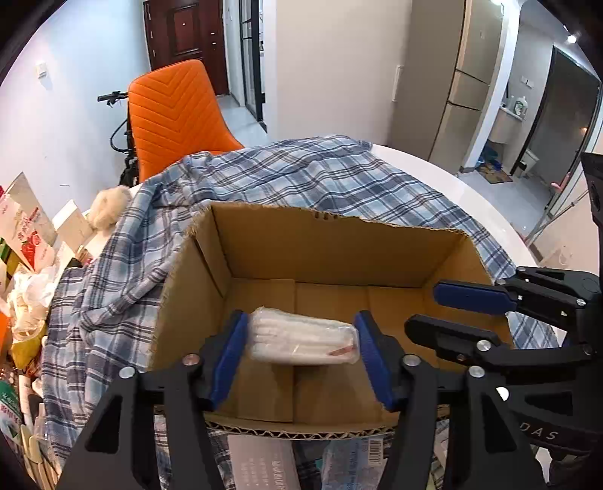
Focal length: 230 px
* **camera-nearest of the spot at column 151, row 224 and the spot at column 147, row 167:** The spot at column 151, row 224.
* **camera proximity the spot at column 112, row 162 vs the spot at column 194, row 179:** The spot at column 194, row 179.
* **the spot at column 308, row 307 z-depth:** 0.21 meters.
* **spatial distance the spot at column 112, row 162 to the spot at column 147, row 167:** 0.87 meters.
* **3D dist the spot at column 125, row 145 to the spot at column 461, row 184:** 1.73 meters.
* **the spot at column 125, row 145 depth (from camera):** 1.06 meters.
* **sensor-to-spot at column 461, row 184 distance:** 0.37 meters.
